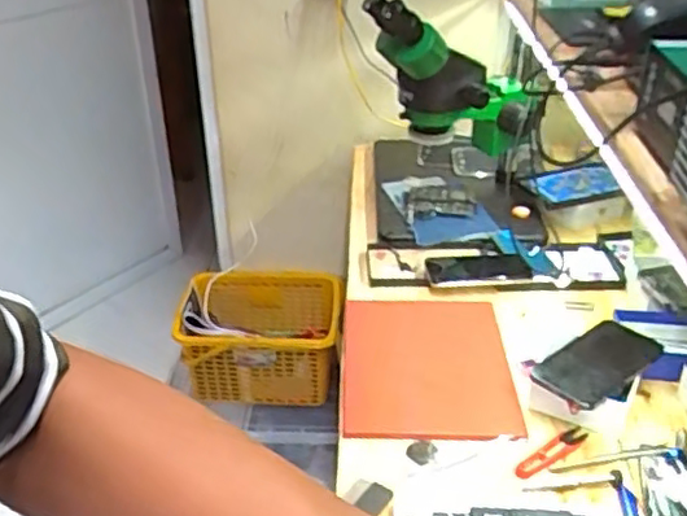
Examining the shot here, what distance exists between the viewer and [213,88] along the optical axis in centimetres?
141.4

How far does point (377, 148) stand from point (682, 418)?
72.3 cm

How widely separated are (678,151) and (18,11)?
143.4 centimetres

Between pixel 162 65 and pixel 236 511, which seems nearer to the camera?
pixel 236 511

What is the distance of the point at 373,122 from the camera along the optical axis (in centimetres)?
130.8

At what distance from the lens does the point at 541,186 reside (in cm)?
110.6

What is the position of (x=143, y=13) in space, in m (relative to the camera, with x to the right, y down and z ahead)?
(-0.498, -0.608, 1.832)

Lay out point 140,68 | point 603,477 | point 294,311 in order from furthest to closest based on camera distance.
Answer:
point 140,68 > point 294,311 > point 603,477

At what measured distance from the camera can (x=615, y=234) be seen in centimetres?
105.8

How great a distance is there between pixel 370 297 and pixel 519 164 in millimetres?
385

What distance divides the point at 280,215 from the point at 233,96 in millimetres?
254

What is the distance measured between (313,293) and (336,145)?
39.2 centimetres

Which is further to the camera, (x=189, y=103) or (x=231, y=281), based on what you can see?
(x=189, y=103)

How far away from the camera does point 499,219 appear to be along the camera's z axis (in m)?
1.10

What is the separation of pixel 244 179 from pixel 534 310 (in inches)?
28.75

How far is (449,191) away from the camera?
3.774 ft

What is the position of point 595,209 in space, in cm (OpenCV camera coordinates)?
(35.8, -6.9, 107.3)

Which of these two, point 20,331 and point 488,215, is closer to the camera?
point 20,331

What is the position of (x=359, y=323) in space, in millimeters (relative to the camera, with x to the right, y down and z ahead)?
(20, 82, 942)

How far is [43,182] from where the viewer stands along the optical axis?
186.7 cm

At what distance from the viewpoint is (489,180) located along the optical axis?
1.16 meters

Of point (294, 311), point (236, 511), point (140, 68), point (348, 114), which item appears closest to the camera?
point (236, 511)

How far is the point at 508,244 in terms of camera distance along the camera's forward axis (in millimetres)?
1023
